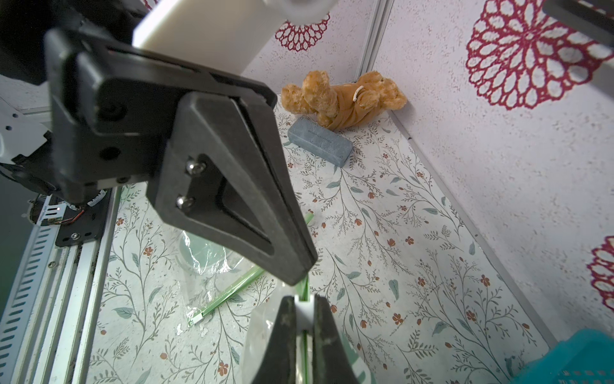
| the surface at (409, 326) z distance from camera | 14.5 inches. |
| the surface at (499, 162) distance from the surface at (50, 334) | 32.7 inches. |
| the surface at (208, 190) observed depth | 4.1 inches. |
| the surface at (101, 163) camera depth | 3.4 inches. |
| distance from camera to the surface at (170, 176) | 3.9 inches. |
| viewer distance to the surface at (542, 138) | 14.2 inches. |
| the surface at (499, 162) or the surface at (50, 334) in front | The surface at (50, 334). |
| range the surface at (542, 138) to the surface at (208, 190) | 20.6 inches. |
